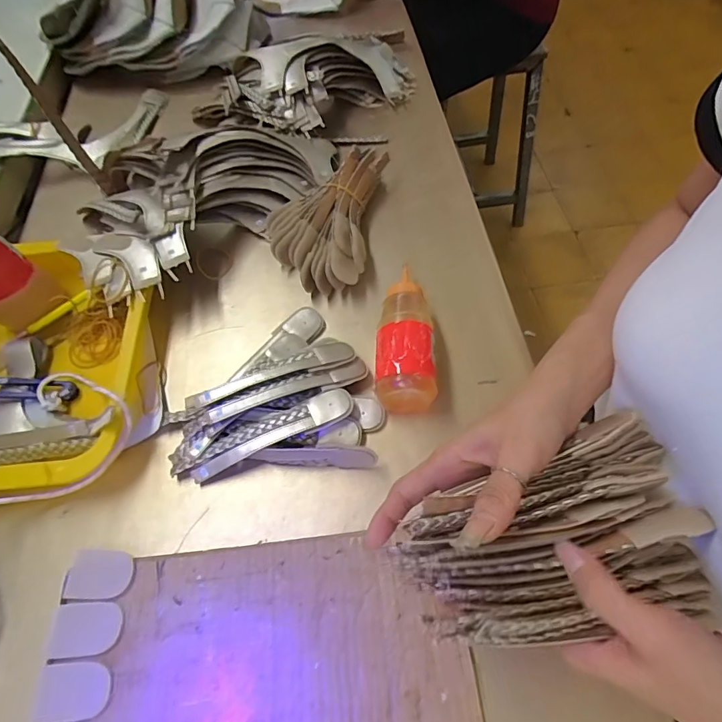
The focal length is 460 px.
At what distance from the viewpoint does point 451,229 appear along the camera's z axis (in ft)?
1.67

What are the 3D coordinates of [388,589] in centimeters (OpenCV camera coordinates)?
(2.0, 16.2, 33.1)

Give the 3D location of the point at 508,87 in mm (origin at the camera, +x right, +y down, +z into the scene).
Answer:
(442, -816, 1367)

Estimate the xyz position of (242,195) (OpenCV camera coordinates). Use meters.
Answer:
(-0.126, -0.178, 0.499)

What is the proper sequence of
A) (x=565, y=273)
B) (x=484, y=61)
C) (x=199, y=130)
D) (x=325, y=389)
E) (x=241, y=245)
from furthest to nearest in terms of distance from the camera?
(x=565, y=273), (x=484, y=61), (x=199, y=130), (x=241, y=245), (x=325, y=389)

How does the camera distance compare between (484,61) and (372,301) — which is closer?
(372,301)

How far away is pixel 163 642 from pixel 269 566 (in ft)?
0.27

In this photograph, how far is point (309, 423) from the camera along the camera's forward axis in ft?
1.25

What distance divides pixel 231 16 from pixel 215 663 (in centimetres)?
75.6

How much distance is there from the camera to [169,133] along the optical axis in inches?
25.44

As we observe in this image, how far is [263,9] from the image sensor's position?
797 mm

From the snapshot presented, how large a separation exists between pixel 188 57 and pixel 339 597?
28.18 inches

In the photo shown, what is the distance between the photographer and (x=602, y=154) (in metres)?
1.58

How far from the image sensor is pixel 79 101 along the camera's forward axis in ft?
2.37

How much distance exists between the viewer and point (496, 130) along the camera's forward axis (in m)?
1.52

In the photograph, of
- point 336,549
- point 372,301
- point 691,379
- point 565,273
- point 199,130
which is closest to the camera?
point 691,379

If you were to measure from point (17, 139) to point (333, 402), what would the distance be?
21.08 inches

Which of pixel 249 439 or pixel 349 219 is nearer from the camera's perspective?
pixel 249 439

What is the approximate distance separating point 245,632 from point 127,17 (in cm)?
76.4

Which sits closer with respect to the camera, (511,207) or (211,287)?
(211,287)

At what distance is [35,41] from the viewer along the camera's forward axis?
69.5cm

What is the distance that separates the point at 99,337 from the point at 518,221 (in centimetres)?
131.7

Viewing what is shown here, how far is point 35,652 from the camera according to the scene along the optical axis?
1.079 ft
